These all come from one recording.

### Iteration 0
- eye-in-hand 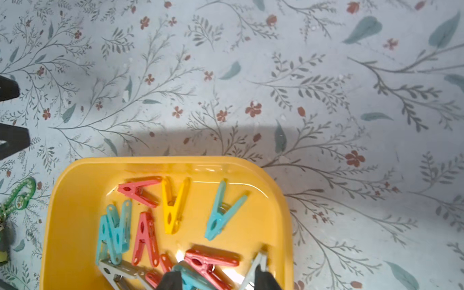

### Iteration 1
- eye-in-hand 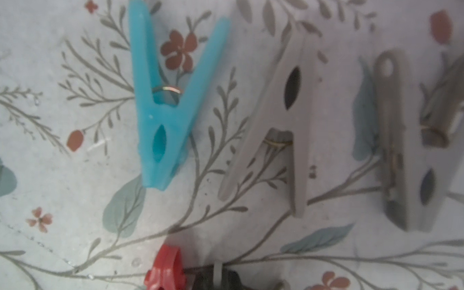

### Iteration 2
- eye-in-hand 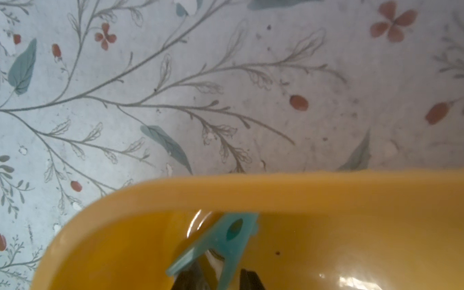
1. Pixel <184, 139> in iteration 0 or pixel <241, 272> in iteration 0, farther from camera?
pixel <184, 139> in iteration 0
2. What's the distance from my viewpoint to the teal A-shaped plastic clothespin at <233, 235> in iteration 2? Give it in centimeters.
9.6 centimetres
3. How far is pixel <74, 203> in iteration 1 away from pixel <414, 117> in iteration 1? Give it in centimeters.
12.4 centimetres
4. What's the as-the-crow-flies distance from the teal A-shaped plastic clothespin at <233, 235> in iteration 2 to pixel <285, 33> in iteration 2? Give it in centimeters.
8.3 centimetres
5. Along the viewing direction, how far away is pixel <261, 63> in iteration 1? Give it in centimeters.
8.1 centimetres
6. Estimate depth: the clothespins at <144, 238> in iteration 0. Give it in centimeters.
24.5 centimetres
